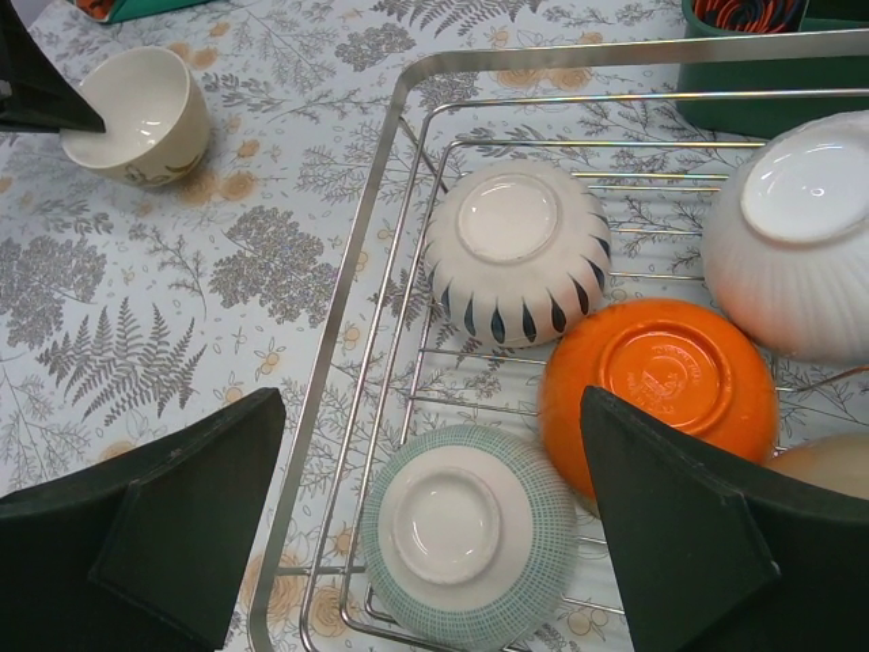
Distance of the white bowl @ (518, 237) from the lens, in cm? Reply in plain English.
In this image, the depth of the white bowl @ (518, 237) is roughly 27.5cm.
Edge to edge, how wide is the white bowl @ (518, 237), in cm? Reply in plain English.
The estimated width of the white bowl @ (518, 237) is 9.9cm.
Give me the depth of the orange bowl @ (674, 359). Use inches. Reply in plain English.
The distance between the lens and the orange bowl @ (674, 359) is 9.2in.
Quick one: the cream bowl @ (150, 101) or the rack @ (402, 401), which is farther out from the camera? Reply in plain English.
Between the rack @ (402, 401) and the cream bowl @ (150, 101), the object deeper in the scene is the cream bowl.
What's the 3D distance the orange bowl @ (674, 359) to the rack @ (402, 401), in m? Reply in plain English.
The straight-line distance between the orange bowl @ (674, 359) and the rack @ (402, 401) is 0.170m.
